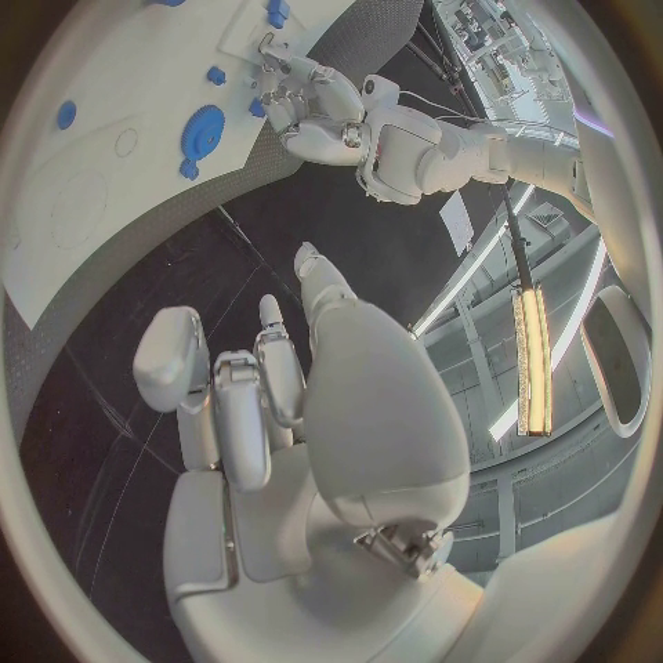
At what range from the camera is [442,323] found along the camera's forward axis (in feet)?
9.686

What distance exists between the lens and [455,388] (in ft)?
7.833

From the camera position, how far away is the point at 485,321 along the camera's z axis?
7.447 feet

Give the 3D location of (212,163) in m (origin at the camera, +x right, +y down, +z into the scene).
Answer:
(-0.177, -0.209, 0.212)

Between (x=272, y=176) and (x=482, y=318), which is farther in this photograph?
(x=482, y=318)

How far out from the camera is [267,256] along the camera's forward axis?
0.984 metres

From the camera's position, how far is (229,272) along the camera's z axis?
0.819m

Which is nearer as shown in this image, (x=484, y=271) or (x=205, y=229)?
(x=205, y=229)

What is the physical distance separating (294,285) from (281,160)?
64.8 cm

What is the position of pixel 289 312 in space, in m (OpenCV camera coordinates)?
(-0.202, -0.080, 1.024)

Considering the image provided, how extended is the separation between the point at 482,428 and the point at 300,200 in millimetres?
2918

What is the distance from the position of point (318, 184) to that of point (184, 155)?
815mm

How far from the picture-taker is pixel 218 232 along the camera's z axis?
31.90 inches

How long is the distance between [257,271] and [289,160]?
0.543 m

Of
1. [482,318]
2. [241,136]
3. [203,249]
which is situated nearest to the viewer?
[241,136]

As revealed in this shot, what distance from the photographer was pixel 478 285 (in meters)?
2.608

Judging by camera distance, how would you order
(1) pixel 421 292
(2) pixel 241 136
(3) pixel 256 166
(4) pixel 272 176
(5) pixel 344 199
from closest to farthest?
(2) pixel 241 136, (3) pixel 256 166, (4) pixel 272 176, (5) pixel 344 199, (1) pixel 421 292

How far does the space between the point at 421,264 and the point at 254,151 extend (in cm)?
107.3

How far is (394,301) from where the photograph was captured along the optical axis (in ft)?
3.778

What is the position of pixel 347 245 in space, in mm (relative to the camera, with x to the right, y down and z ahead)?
(122, -383, 992)

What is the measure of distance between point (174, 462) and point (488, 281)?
4031 millimetres

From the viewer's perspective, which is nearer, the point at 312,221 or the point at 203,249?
the point at 203,249

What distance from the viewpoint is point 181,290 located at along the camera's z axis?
0.633 meters
